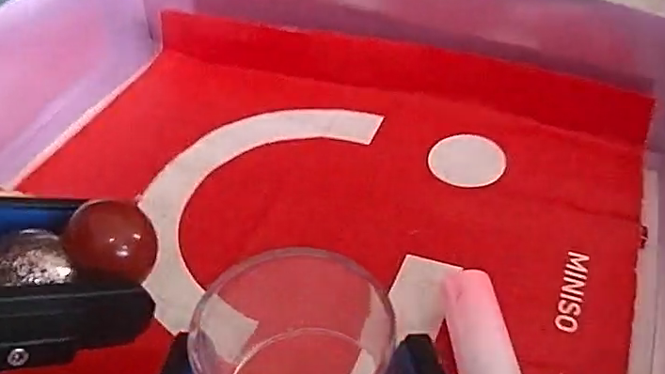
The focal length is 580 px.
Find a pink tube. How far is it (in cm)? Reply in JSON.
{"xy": [474, 317], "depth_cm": 15.6}
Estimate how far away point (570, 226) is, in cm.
19.8
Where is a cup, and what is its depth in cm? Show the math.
Location: (291, 334)
Edges: (192, 366), (390, 366)
Size in pixels = 390 - 192 = 198 px
Real size ≈ 3.5 cm
Distance from the camera = focal length * real size / size in pixels = 580 * 3.5 / 198 = 10.3 cm
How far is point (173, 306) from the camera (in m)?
0.187
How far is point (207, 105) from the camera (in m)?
0.272
